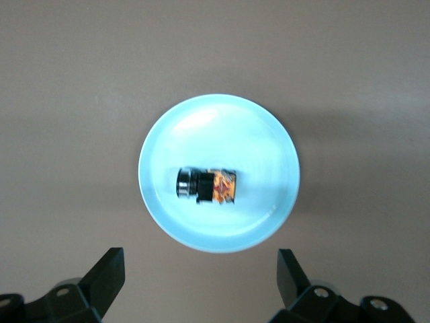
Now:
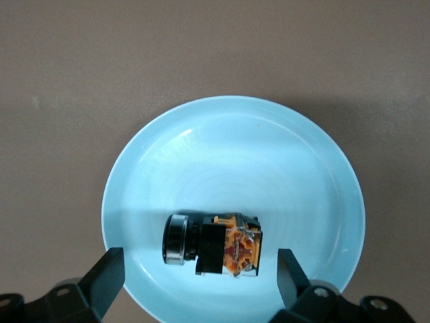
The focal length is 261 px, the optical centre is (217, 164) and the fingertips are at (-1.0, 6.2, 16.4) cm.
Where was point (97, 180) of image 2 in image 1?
[134, 147]
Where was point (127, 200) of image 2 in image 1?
[153, 160]
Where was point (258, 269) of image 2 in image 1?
[234, 199]
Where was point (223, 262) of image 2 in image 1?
[212, 195]
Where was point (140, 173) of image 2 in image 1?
[161, 143]
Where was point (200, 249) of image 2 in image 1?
[199, 188]
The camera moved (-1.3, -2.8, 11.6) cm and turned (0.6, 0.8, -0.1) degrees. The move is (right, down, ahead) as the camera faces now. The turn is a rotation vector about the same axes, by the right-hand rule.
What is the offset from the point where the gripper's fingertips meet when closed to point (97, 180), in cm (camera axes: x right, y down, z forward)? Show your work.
In image 1: (134, 147)
Lens distortion: small
With the camera's turn undone = (134, 147) rotated by (-0.6, -0.8, 0.1) degrees = (130, 150)
Shift in x = 130 - 97 = 33 px
Pixels from centre = 130 - 217 = -87 px
Depth = (focal length · move right - pixels from centre · move ahead) / shift = (261 · (-1.3) - (-87) · 11.6) / 33 = (-339.3 - (-1009.2)) / 33 = 669.9 / 33 = 20.3 cm
Right of the camera = (x - centre x) · depth / focal length = (97 - 217) · 20.3 / 261 = -9.3 cm
Down from the camera = (y - centre y) · depth / focal length = (180 - 164) · 20.3 / 261 = 1.2 cm
Offset = (right, down, depth) - fingertips = (-9.3, 1.2, 20.3) - (-1.0, 6.2, 16.4) = (-8.3, -5.0, 3.9) cm
Between the fingers? no
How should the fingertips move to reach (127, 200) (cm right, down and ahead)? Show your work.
In image 1: (153, 160)
Lens distortion: small
With the camera's turn undone = (153, 160) rotated by (-0.6, -0.8, 0.1) degrees = (149, 163)
Shift in y = 163 - 200 = -37 px
Pixels from centre = 163 - 164 = -1 px
Depth = (focal length · move down - pixels from centre · move ahead) / shift = (261 · (-2.8) - (-1) · 11.6) / (-37) = (-730.8 - (-11.6)) / (-37) = -719.2 / (-37) = 19.4 cm
Right of the camera = (x - centre x) · depth / focal length = (127 - 217) · 19.4 / 261 = -6.7 cm
Down from the camera = (y - centre y) · depth / focal length = (200 - 164) · 19.4 / 261 = 2.7 cm
Offset = (right, down, depth) - fingertips = (-6.7, 2.7, 19.4) - (-1.0, 6.2, 16.4) = (-5.7, -3.5, 3.0) cm
Between the fingers? no
